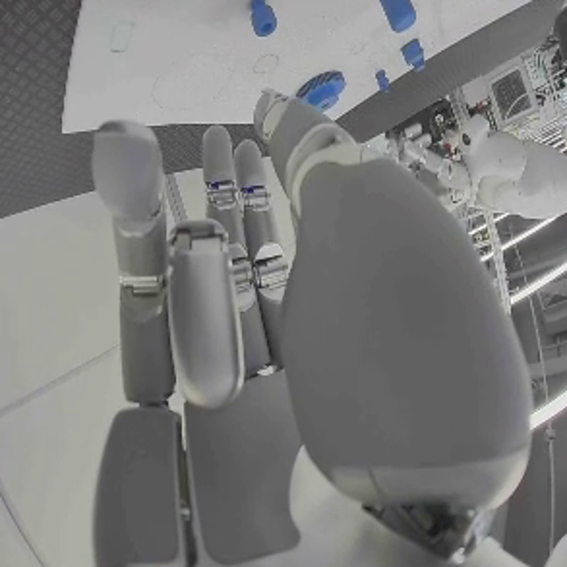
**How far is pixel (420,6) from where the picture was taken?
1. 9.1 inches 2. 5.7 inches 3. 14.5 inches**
2

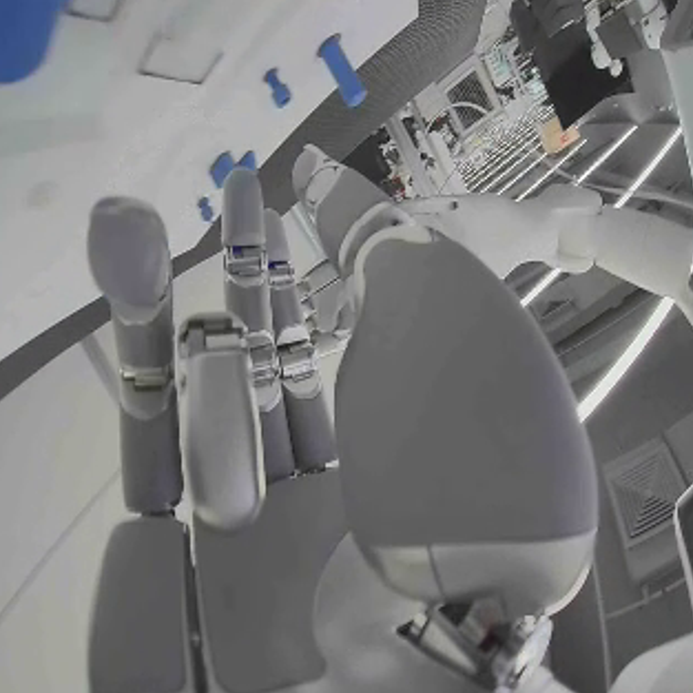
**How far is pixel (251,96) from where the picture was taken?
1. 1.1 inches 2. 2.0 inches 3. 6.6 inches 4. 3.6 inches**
3

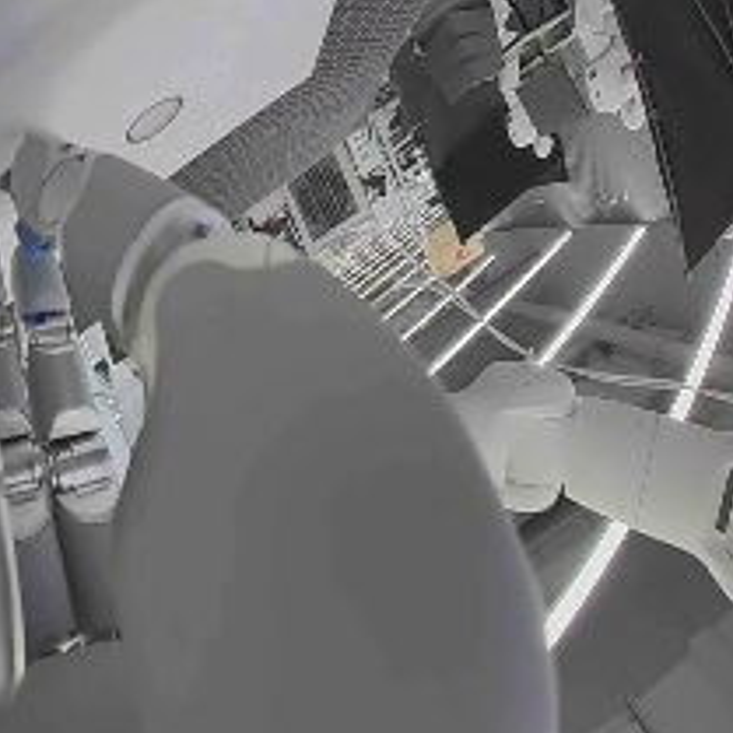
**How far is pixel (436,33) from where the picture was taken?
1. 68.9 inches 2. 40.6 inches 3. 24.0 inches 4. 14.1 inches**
1

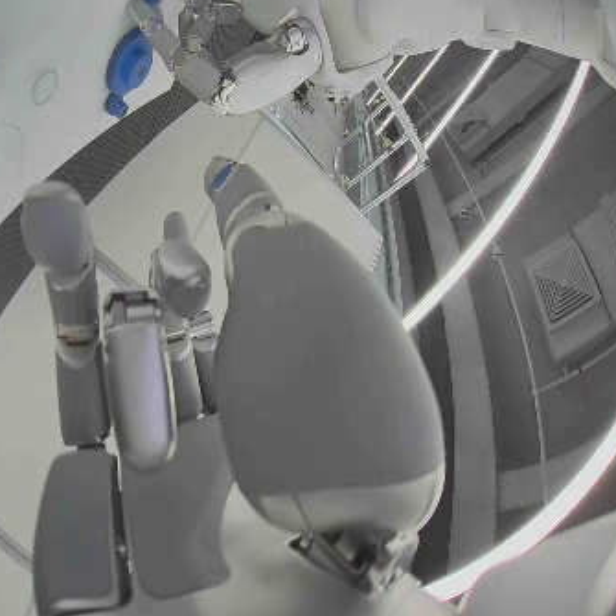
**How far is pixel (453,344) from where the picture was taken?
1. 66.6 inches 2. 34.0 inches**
1

